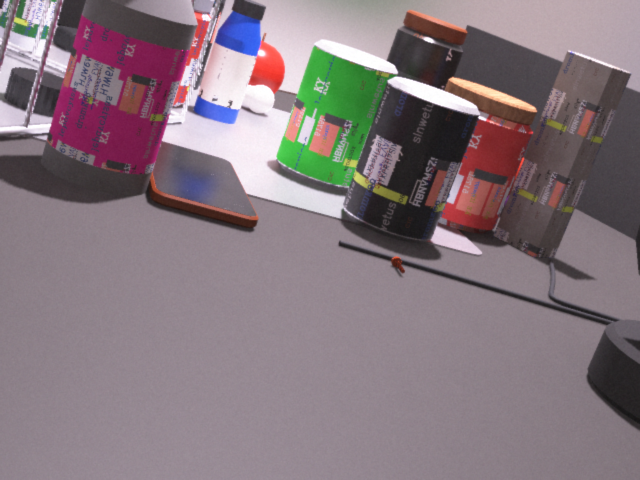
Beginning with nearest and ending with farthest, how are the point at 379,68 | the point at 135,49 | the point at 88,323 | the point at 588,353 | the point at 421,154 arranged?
the point at 88,323, the point at 135,49, the point at 588,353, the point at 421,154, the point at 379,68

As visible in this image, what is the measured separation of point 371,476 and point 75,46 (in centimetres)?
36.2

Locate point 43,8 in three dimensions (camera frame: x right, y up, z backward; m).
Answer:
(-0.257, 0.216, -1.009)

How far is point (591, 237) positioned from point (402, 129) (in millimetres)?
399

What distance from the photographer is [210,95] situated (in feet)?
3.314

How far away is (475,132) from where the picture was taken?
0.896m

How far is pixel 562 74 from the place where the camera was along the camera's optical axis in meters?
0.912

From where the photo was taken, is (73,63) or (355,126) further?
(355,126)

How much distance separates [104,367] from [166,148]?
381 millimetres

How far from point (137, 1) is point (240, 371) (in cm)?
26.8

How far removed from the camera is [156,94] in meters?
0.668

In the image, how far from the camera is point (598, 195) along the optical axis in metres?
1.280

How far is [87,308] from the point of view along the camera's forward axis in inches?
19.44

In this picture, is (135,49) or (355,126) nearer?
(135,49)

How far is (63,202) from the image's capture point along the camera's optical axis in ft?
2.066

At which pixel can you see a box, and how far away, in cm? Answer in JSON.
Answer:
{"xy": [561, 155], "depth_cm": 91.0}

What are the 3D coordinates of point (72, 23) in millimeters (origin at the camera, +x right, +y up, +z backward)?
(-536, 469, -2346)

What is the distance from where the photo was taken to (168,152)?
793 millimetres
